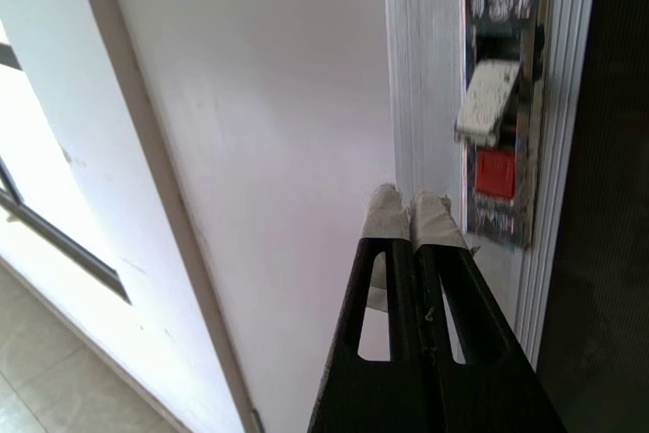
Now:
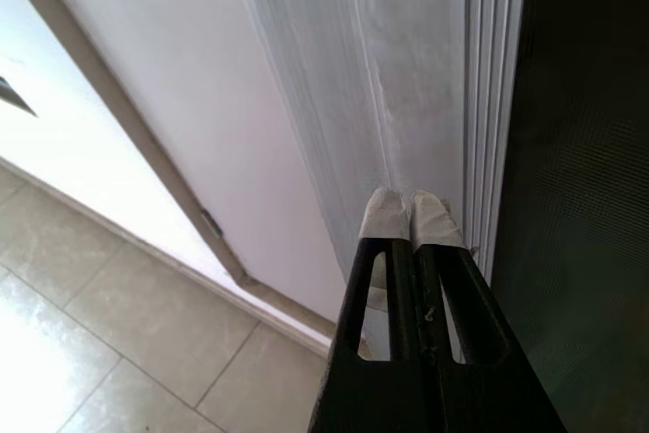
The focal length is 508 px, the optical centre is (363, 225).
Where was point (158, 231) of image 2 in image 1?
[197, 413]
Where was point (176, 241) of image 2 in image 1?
[213, 427]
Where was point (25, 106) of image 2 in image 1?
[119, 293]
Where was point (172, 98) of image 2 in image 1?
[260, 324]
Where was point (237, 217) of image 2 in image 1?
[284, 422]
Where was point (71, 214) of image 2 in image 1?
[117, 383]
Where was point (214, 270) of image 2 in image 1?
out of view
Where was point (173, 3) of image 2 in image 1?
[289, 274]
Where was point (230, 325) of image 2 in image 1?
out of view
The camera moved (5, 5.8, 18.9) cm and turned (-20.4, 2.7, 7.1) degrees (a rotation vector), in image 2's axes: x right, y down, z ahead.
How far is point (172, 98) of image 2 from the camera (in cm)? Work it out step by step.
Match in image 1: (260, 324)
Lens distortion: small
Without the rotation = (260, 324) rotated by (20.4, -2.7, -7.1) degrees = (238, 155)
Disparity in x = 238 − 172 = 66 px
Pixels from centre = 238 − 363 = -125 px
Depth = (focal length × move right − pixels from centre × move ahead) ÷ disparity = (508 × 5 − (-125) × 18.9) ÷ 66 = (2540 − (-2362.5)) ÷ 66 = 4902.5 ÷ 66 = 74.3 cm
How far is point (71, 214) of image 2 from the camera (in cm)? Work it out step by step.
Match in image 1: (117, 383)
Lens distortion: small
Without the rotation = (117, 383) rotated by (20.4, -2.7, -7.1) degrees = (111, 228)
Disparity in x = 111 − 71 = 40 px
Pixels from centre = 111 − 363 = -252 px
Depth = (focal length × move right − pixels from centre × move ahead) ÷ disparity = (508 × 5 − (-252) × 18.9) ÷ 40 = (2540 − (-4762.8)) ÷ 40 = 7302.8 ÷ 40 = 182.6 cm
